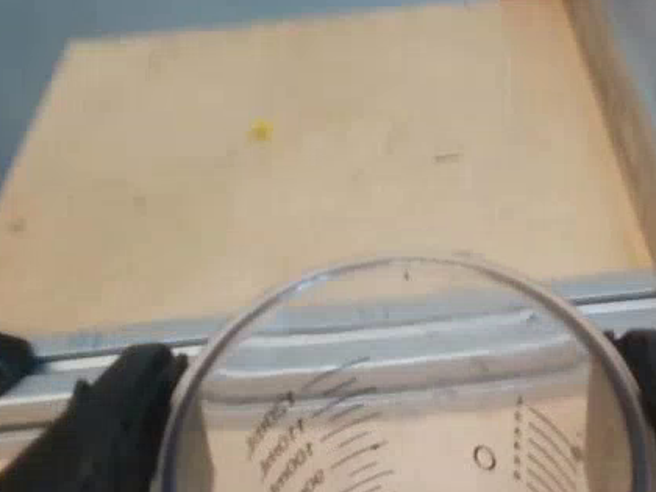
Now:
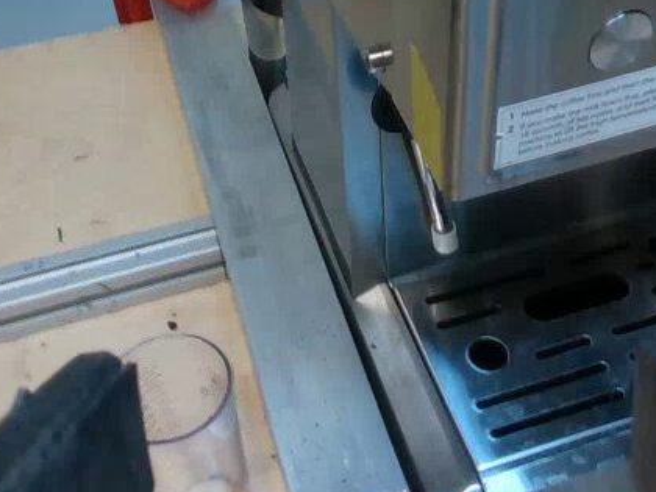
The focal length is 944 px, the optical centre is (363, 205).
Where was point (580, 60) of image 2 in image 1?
out of view
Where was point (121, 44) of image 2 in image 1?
[507, 17]
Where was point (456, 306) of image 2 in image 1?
out of view
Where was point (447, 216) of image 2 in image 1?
out of view
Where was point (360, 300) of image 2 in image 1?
out of view
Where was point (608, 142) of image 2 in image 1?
out of view
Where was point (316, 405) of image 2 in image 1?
out of view
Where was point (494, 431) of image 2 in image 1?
out of view
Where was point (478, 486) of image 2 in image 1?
out of view
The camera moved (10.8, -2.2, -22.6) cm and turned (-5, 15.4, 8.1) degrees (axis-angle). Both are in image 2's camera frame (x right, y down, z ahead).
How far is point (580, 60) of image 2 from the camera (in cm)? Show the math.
In image 1: out of view, so can't triangulate
Estimated depth ≈ 25.9 cm
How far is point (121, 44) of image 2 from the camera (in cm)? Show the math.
In image 1: (507, 17)
Lens distortion: small
Without the rotation = (507, 17) rotated by (5, -15.4, -8.1) degrees = (218, -71)
Disparity in y = -71 - 44 = -115 px
Pixels from centre = -71 - 205 = -276 px
Depth = (focal length · move down - pixels from centre · move ahead) / disparity = (944 · (-2.2) - (-276) · (-22.6)) / (-115) = (-2076.8 - 6237.6) / (-115) = -8314.4 / (-115) = 72.3 cm
